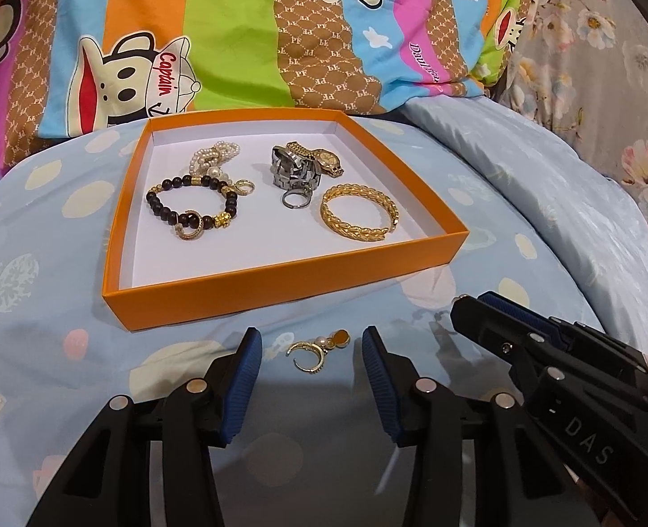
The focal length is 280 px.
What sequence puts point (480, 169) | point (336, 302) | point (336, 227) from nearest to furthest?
1. point (336, 302)
2. point (336, 227)
3. point (480, 169)

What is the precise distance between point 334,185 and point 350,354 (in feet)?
0.469

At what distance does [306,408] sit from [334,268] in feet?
0.216

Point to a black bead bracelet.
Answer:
(194, 203)

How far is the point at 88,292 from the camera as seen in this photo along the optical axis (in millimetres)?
114

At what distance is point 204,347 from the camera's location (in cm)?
11.5

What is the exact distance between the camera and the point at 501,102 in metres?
0.791

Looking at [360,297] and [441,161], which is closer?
[360,297]

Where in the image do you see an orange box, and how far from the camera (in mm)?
(132, 235), 135 mm

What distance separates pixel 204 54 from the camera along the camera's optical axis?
285 millimetres

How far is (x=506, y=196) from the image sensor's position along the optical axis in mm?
291

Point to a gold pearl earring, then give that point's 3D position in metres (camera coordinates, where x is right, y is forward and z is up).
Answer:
[311,353], at (-0.006, 0.125, -0.042)

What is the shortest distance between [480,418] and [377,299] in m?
0.094

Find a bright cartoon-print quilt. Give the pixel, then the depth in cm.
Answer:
(239, 38), 29.5 cm

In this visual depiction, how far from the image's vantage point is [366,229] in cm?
18.0

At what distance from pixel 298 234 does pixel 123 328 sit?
119mm

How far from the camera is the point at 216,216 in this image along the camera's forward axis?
6.38 inches

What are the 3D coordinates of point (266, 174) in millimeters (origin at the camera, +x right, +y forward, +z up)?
(-46, 214, 73)

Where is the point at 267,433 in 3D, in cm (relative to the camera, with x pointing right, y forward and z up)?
(-2.2, 9.7, -7.0)

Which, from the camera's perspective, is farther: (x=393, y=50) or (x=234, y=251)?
(x=393, y=50)

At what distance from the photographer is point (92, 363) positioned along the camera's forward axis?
92 millimetres

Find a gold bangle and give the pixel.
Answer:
(359,213)
